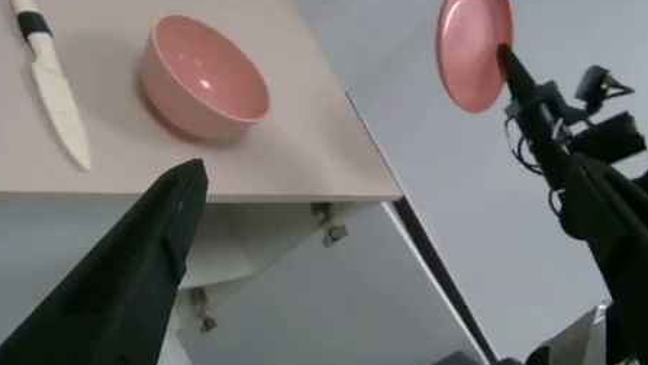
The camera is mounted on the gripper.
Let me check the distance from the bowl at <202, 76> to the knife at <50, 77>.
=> 0.188m
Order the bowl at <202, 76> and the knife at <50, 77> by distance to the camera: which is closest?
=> the knife
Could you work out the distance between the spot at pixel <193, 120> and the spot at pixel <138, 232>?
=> 0.423m
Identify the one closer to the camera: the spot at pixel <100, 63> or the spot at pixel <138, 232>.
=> the spot at pixel <138, 232>
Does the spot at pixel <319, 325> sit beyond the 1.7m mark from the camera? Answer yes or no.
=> no
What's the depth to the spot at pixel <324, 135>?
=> 0.732m
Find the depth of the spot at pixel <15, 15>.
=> 0.443m
